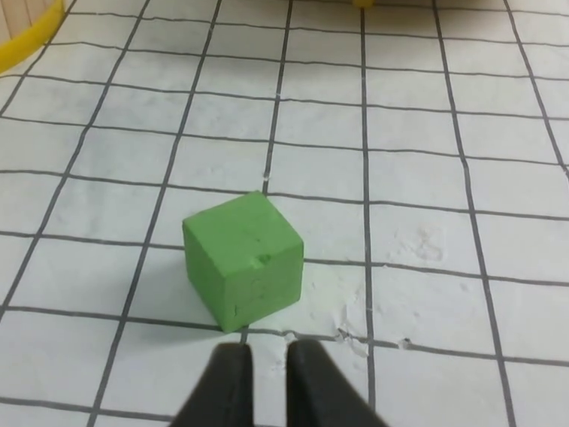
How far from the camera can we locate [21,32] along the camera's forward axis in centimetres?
39.1

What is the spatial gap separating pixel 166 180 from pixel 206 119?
0.172 ft

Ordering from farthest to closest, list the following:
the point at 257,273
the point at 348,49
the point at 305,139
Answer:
the point at 348,49
the point at 305,139
the point at 257,273

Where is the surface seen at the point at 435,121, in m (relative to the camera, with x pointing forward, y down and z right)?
(0.370, -0.049, 0.080)

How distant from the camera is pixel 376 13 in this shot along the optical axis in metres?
0.456

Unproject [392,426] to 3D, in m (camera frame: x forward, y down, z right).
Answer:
(0.239, 0.074, 0.037)

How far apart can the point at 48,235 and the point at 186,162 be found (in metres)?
0.077

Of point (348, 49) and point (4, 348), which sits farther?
point (348, 49)

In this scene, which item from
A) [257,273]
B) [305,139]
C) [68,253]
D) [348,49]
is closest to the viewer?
[257,273]

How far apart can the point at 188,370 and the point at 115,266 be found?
2.43 inches

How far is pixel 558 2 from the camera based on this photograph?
0.476 m

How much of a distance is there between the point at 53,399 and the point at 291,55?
0.254 m

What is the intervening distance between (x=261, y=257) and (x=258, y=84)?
168 mm

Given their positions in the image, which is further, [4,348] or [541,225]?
[541,225]

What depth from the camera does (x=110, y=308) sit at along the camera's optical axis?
0.885 feet

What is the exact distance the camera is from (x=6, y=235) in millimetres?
295

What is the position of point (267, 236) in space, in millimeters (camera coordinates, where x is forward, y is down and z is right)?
(255, 9, -6)

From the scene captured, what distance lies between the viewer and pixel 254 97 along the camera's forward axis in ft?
1.250

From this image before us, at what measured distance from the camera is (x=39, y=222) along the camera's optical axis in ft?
0.992

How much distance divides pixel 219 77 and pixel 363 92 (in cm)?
8.3

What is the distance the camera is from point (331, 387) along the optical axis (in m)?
0.097

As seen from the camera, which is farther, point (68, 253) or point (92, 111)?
point (92, 111)

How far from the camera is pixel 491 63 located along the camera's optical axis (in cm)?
41.5
